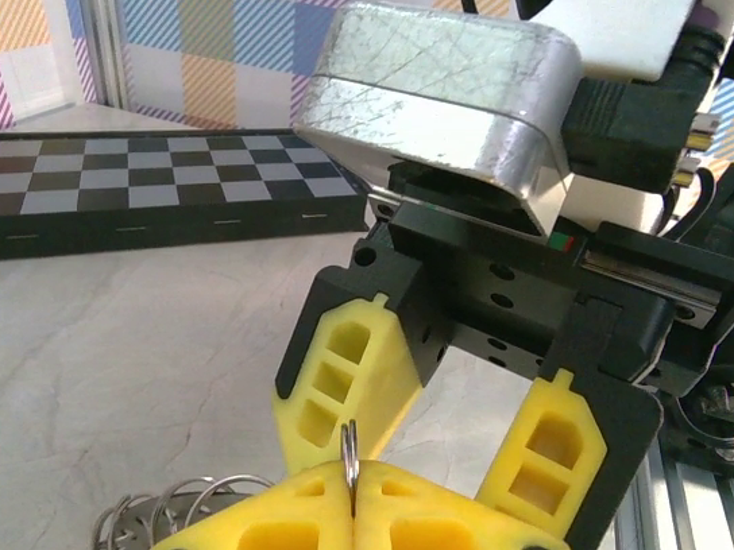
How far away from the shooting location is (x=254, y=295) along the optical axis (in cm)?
41.6

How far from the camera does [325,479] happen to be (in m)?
0.082

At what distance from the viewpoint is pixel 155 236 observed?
448mm

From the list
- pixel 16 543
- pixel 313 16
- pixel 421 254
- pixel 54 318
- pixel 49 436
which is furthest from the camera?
pixel 313 16

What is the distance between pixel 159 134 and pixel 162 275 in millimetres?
218

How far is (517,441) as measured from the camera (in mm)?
116

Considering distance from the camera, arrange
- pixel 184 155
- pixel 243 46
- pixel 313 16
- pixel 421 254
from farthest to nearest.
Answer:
pixel 243 46, pixel 313 16, pixel 184 155, pixel 421 254

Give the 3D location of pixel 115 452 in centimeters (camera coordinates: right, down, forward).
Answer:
(-13.7, 9.7, 28.0)

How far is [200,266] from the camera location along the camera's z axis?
0.440 m

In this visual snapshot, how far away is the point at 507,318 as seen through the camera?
15.1 cm

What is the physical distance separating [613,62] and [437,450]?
10.64 inches

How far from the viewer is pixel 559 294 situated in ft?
0.410

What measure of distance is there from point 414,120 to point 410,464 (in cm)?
25.5

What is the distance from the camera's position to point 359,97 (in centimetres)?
8.6

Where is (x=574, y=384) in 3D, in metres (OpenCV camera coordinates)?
(0.044, 0.024, 0.114)

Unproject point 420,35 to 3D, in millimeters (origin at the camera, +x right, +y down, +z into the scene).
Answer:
(8, -36, 82)

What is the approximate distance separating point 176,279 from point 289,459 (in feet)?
1.044

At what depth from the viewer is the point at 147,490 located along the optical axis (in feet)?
0.866

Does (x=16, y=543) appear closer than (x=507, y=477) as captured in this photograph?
No

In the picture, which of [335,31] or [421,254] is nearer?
[335,31]

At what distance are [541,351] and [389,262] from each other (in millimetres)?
55

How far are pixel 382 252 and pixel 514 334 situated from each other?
0.165 ft

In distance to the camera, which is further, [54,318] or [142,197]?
[142,197]
